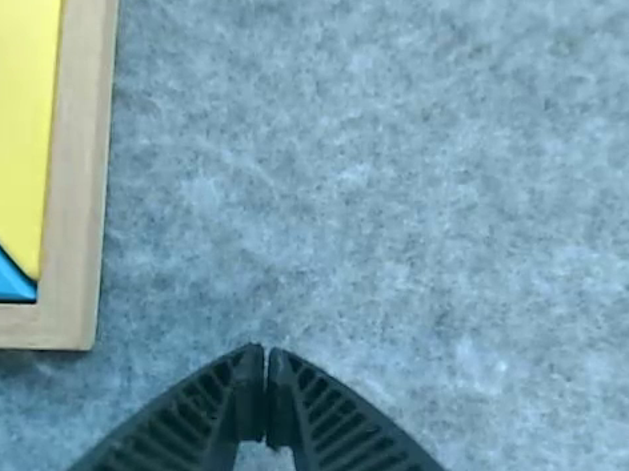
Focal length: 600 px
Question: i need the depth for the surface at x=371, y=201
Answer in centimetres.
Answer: 14.2 centimetres

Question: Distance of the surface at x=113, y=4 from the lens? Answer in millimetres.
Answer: 146 millimetres

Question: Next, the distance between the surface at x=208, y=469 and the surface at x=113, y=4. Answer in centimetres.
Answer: 11.2 centimetres

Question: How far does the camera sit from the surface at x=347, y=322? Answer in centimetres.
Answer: 13.7 centimetres

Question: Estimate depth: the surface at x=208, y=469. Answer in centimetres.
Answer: 9.1 centimetres

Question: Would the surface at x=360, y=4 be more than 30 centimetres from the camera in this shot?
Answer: No

